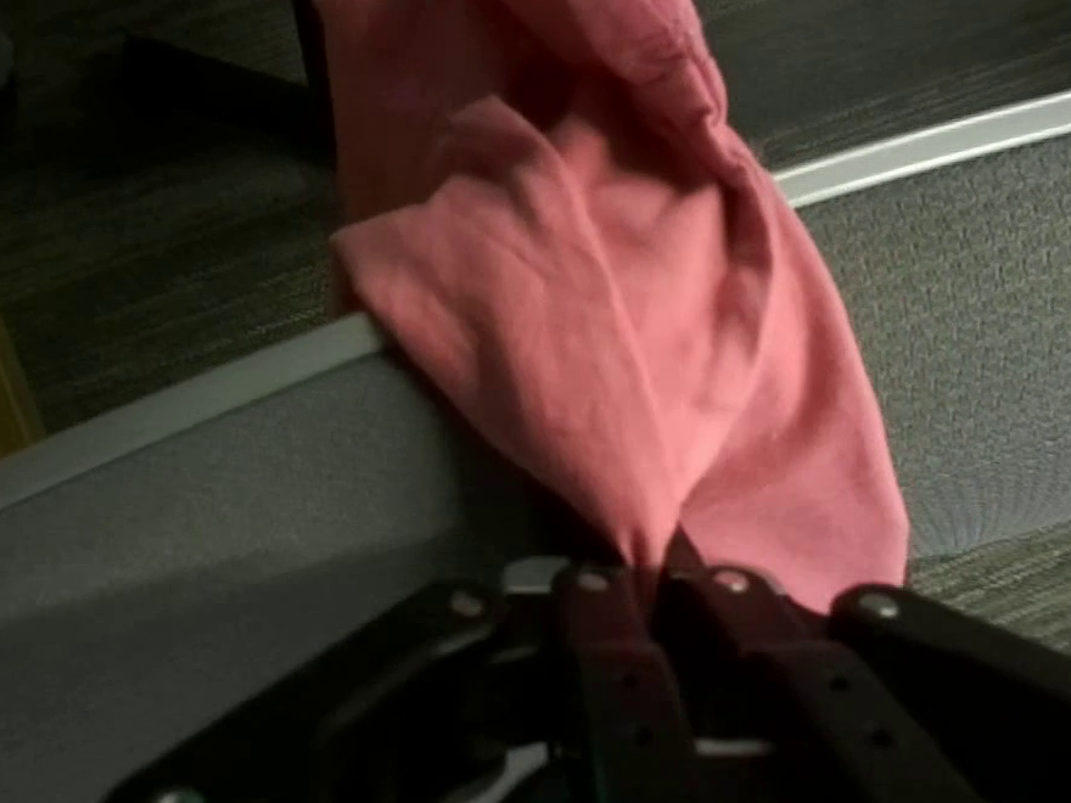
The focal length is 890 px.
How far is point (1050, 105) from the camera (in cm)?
18.0
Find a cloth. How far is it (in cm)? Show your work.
Location: (577, 256)
Edge pixels: (426, 373), (778, 194)
Size in pixels = √((778 − 426)² + (373 − 194)²) = 395 px
Real size ≈ 7.2 cm
Depth = focal length × real size / size in pixels = 890 × 7.2 / 395 = 16.2 cm
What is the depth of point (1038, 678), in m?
0.105
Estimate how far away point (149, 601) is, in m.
0.168
